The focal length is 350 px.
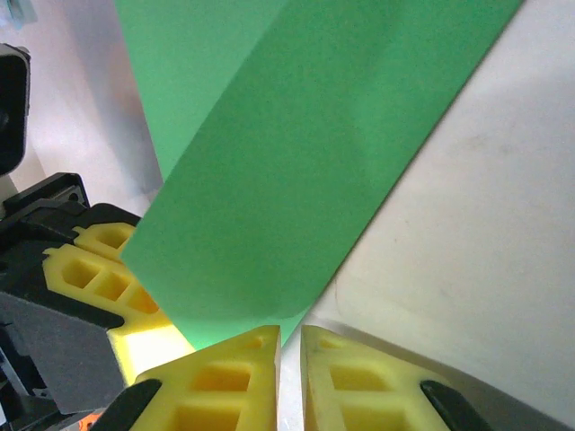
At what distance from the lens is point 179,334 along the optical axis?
4.40 inches

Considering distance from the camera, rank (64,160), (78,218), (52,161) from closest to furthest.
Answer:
1. (78,218)
2. (64,160)
3. (52,161)

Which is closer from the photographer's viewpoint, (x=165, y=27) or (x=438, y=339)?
(x=438, y=339)

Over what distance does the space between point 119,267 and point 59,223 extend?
3.1 cm

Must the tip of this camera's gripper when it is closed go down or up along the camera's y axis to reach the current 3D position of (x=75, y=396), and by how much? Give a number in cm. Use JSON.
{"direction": "down", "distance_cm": 2.8}

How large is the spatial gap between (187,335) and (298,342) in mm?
36

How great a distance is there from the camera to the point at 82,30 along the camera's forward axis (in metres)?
0.17

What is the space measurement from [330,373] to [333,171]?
4.0 cm

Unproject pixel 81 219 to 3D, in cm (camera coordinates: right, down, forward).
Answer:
(-7.8, 0.2, 13.4)

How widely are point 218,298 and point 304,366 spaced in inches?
1.19

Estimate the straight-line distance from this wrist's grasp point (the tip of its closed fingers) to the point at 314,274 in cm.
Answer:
2.0

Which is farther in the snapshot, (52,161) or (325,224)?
(52,161)

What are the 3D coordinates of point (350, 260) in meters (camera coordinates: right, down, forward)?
(0.015, 0.011, 0.083)

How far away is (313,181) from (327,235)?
1.4cm

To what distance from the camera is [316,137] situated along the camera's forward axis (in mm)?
71

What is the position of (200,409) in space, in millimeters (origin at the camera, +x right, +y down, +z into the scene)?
(-14, 33, 59)

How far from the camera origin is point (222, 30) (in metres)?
0.09

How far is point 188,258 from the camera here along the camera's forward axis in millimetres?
92

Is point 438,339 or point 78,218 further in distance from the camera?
point 78,218

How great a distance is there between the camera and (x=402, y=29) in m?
0.05

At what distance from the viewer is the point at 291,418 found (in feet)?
0.49

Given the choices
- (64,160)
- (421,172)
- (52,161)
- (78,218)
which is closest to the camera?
(421,172)

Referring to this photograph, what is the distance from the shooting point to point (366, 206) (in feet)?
0.24

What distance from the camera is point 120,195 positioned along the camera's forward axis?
234 mm

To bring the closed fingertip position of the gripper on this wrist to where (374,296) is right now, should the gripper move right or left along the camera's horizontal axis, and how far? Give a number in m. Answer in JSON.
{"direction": "right", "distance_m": 0.019}

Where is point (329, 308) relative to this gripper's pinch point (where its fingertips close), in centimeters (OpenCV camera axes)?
(1.1, -0.8, 0.3)

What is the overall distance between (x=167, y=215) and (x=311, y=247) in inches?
1.42
